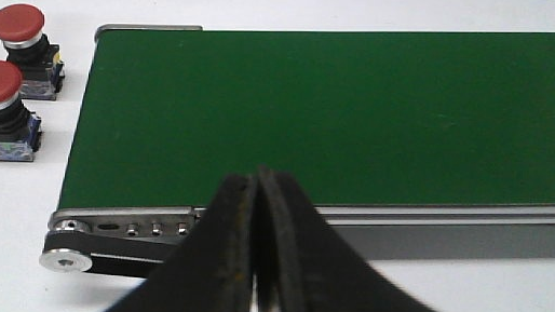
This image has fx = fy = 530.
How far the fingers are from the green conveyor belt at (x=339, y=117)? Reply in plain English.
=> Straight-line range from the fingertips to the green conveyor belt at (x=339, y=117): 24.6 cm.
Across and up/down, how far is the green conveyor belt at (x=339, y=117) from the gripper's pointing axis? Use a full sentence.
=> To center the green conveyor belt at (x=339, y=117) on the tool axis, the gripper moves 6.1 cm right and 7.1 cm down.
